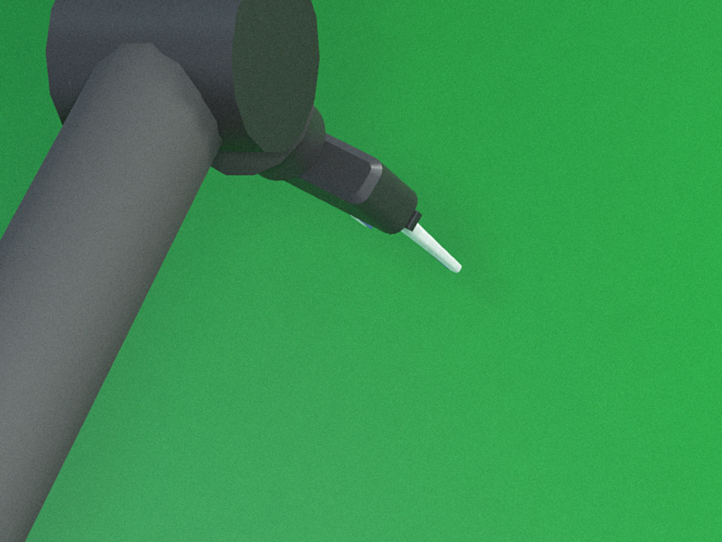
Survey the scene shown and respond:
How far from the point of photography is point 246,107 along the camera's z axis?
125.0 centimetres

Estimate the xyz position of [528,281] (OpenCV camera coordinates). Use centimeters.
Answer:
(10.7, 0.7, 181.7)

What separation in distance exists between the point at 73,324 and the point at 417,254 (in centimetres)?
71.8

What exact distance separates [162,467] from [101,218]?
25.54 inches

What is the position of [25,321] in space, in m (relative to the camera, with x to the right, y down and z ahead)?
(-0.137, 0.020, 1.153)

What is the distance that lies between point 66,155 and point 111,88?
42 mm

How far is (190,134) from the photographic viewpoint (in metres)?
1.237

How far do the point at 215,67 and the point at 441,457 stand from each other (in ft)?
1.854

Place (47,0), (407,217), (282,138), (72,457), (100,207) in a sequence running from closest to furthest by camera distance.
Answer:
(100,207)
(282,138)
(407,217)
(72,457)
(47,0)

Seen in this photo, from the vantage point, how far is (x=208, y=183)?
1962 millimetres

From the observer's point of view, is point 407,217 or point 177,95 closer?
point 177,95

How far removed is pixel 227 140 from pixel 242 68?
0.037m

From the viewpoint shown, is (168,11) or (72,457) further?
(72,457)

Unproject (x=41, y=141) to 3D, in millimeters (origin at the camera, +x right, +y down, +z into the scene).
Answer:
(-230, -93, 2041)

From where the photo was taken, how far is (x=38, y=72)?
6.846 feet

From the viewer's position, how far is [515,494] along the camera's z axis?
1719mm

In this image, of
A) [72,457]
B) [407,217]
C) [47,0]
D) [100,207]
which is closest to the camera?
[100,207]

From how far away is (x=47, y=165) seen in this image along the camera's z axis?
122.0 centimetres

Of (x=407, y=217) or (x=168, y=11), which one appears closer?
(x=168, y=11)

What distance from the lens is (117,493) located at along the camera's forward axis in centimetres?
182.0

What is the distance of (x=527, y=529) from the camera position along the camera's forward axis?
1701mm

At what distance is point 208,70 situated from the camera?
124.2 centimetres

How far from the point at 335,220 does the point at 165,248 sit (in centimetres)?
68.6
